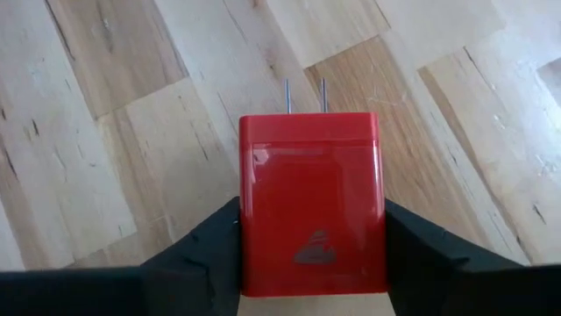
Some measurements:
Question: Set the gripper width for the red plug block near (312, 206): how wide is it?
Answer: About 4.3 centimetres

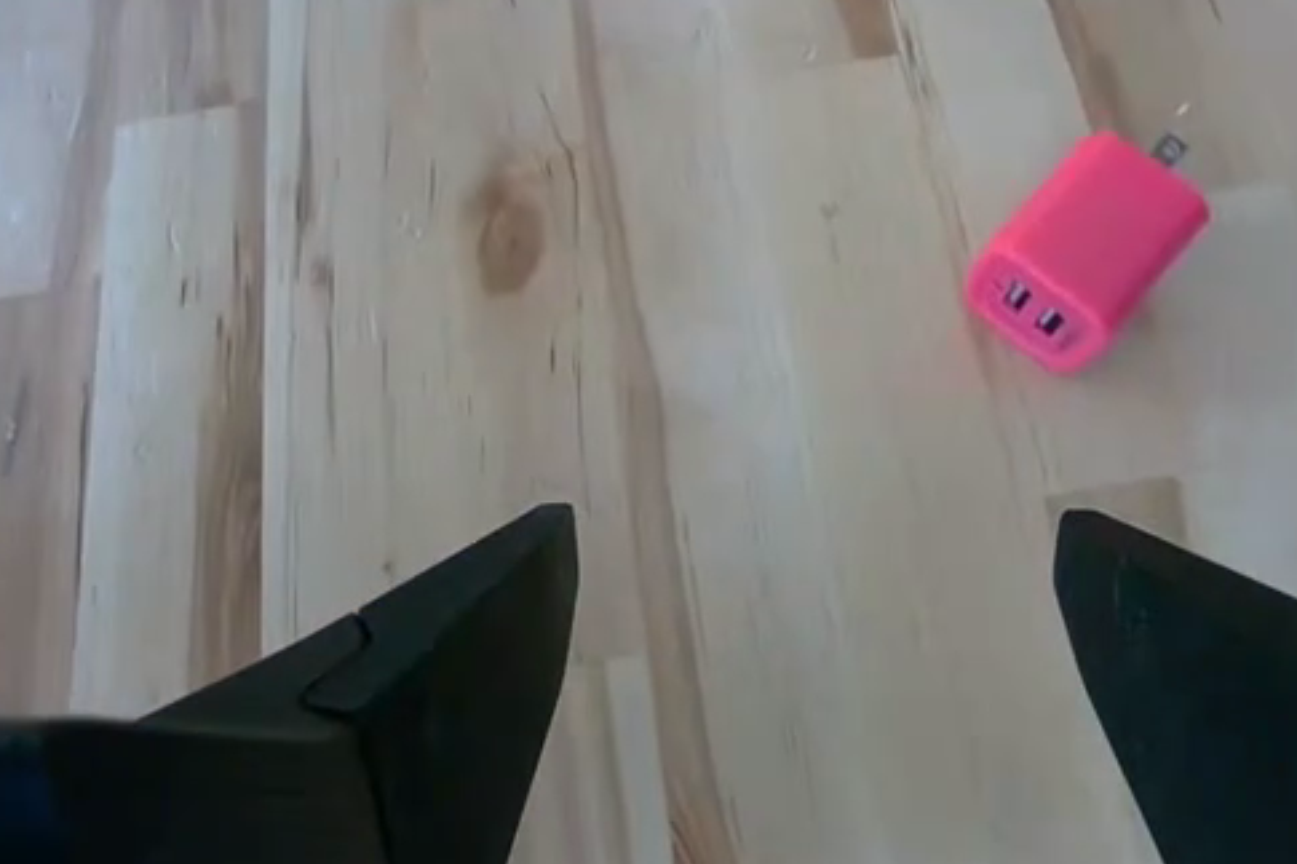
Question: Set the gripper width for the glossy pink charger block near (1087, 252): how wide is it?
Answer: About 3.3 centimetres

